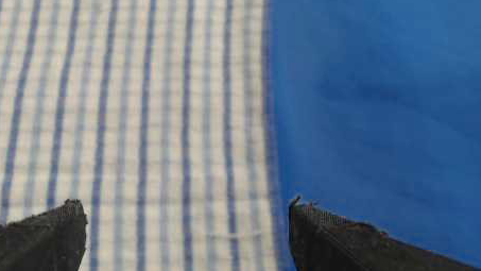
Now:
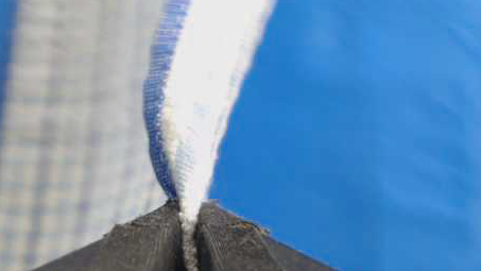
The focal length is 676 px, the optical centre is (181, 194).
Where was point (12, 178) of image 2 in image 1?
out of view
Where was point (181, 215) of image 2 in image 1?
moved
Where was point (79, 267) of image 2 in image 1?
on the gripper
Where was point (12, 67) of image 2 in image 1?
out of view
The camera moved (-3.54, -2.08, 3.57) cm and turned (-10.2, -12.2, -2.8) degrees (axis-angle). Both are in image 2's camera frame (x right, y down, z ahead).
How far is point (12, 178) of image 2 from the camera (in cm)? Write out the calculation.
Match in image 1: out of view, so can't triangulate
Depth ≈ 37.8 cm
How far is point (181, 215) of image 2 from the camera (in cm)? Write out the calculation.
Match in image 1: it moved, so can't triangulate
Depth ≈ 14.5 cm
